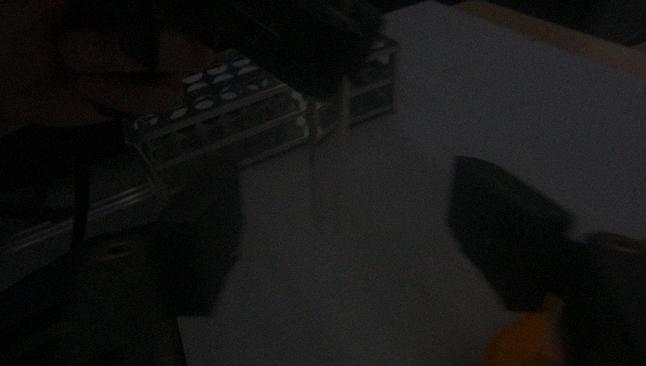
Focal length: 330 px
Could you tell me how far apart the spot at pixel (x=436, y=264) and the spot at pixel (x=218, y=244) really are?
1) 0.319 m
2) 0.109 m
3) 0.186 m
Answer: 3) 0.186 m
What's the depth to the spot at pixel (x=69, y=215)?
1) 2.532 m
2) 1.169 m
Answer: 2) 1.169 m
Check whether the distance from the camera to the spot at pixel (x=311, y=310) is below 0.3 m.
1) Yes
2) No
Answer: 1) Yes
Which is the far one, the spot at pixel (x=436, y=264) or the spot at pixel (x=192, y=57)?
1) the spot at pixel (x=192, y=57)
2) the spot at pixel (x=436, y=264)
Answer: 2) the spot at pixel (x=436, y=264)
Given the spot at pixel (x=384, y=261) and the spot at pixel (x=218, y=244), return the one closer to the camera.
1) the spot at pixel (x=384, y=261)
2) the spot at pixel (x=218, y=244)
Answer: 2) the spot at pixel (x=218, y=244)
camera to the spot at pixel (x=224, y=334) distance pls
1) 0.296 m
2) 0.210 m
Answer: 2) 0.210 m
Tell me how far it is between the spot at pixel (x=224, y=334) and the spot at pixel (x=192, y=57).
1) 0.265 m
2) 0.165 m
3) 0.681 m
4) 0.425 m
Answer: 2) 0.165 m
